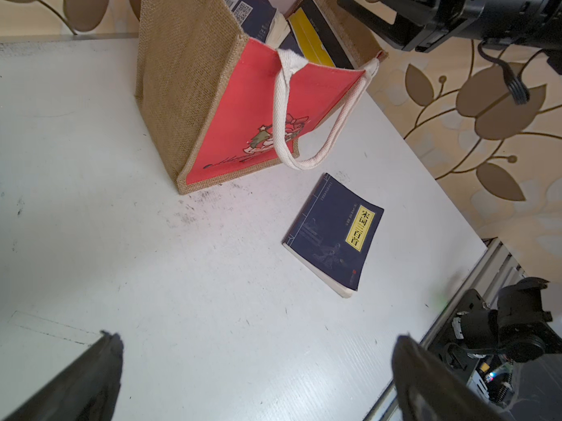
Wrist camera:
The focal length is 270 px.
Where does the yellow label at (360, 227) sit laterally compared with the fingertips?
0.187 m right
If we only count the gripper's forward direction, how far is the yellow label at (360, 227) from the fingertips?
roughly 0.357 m
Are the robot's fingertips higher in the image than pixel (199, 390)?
yes
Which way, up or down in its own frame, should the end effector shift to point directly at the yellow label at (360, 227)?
down
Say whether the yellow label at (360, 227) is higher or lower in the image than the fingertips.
higher
